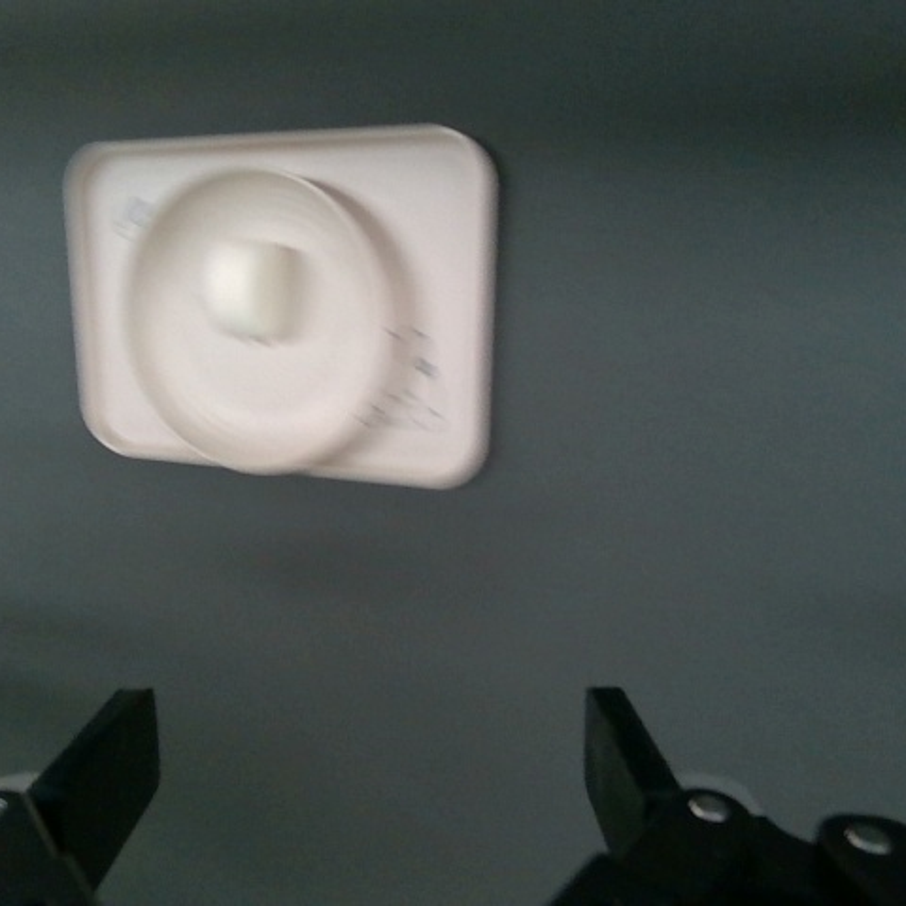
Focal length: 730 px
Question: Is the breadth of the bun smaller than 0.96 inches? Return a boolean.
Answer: False

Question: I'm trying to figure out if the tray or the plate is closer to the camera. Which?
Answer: The tray

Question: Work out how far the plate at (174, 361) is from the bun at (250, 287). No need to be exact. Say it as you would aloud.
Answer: Three inches

